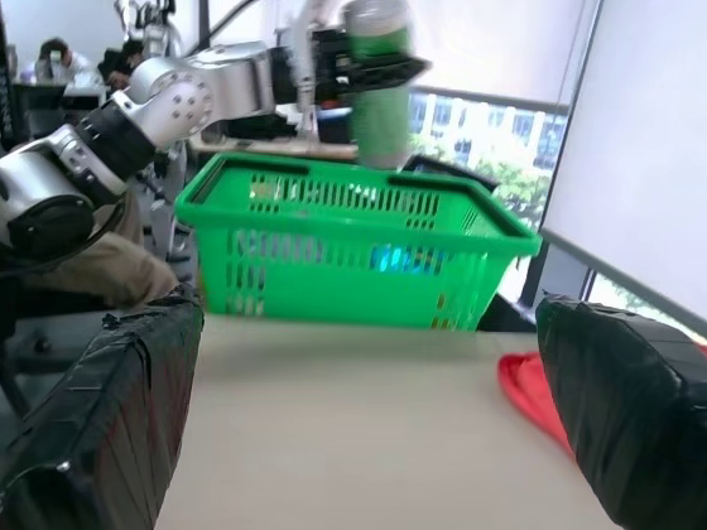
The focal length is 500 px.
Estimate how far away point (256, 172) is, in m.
0.793
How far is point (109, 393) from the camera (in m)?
0.062
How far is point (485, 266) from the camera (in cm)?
55.3
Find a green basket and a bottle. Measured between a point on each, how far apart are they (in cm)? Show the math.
Green basket: pixel (351, 253), depth ≈ 54.6 cm
Bottle: pixel (381, 123), depth ≈ 40.4 cm
Gap across the image ≈ 10.2 cm
Depth gap = 54.6 - 40.4 = 14.2 cm
Straight-line distance = sqrt(gap across the image^2 + depth gap^2) = sqrt(10.2^2 + 14.2^2) = 17.5 cm
